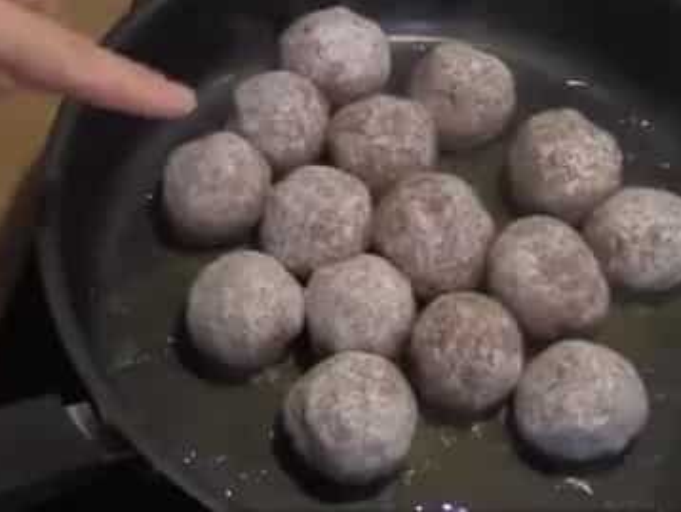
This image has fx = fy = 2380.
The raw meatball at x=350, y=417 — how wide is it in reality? 0.043 meters.
